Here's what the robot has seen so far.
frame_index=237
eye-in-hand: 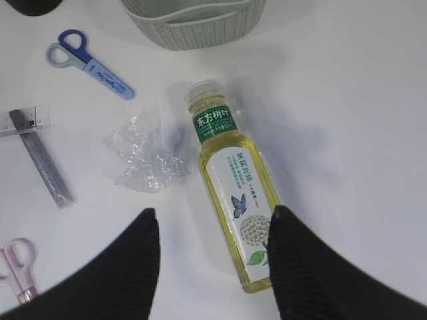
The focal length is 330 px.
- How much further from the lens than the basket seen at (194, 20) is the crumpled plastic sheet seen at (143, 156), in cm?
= 6.3
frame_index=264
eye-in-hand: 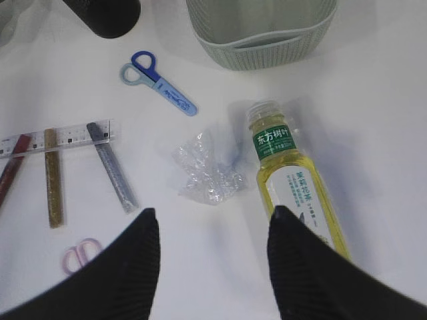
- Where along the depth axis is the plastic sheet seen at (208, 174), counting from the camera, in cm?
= 39.0
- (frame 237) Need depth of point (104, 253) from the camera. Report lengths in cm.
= 8.5
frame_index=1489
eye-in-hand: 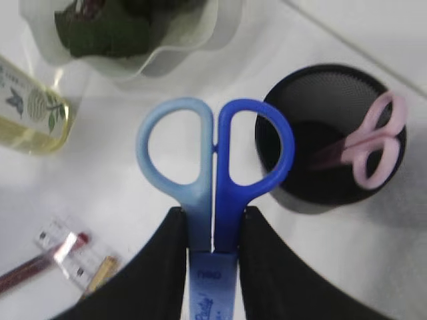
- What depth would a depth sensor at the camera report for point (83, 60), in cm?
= 28.5
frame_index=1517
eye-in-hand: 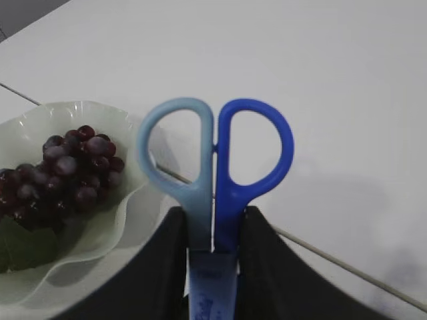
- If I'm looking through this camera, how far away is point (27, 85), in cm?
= 50.7
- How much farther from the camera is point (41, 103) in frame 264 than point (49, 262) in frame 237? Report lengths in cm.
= 10.2
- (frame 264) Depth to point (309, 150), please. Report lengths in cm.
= 37.6
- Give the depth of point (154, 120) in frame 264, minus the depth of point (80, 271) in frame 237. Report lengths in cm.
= 34.4
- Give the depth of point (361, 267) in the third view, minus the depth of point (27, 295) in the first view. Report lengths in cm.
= -9.0
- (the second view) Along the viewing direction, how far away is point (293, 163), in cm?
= 31.9
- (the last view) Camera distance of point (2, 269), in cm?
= 27.2
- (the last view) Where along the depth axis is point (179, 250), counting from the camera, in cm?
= 9.2
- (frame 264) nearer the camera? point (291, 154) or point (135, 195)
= point (291, 154)
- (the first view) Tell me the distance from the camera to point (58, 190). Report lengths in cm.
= 36.4
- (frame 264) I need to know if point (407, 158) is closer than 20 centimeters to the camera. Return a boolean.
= False
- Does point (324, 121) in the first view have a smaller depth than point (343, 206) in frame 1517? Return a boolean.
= False
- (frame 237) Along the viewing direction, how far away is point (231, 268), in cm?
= 34.3
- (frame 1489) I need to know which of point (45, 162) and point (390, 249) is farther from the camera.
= point (45, 162)
